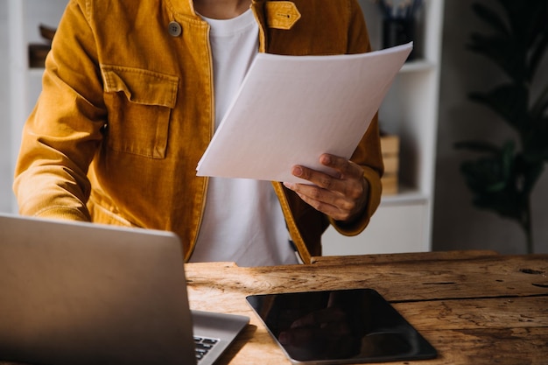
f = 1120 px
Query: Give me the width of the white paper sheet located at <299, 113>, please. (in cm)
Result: Looks like 18.6 centimeters.
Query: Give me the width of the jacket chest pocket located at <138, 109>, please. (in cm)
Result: Looks like 14.9 centimeters.
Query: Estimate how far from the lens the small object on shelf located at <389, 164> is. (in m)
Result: Somewhere near 2.754 meters.
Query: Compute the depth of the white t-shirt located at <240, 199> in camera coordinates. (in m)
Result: The camera is 1.923 meters from the white t-shirt located at <240, 199>.
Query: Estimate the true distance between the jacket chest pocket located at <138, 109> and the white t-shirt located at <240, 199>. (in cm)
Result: They're about 23.2 centimeters apart.
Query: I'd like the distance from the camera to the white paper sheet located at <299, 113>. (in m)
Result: I'd say 1.572 meters.
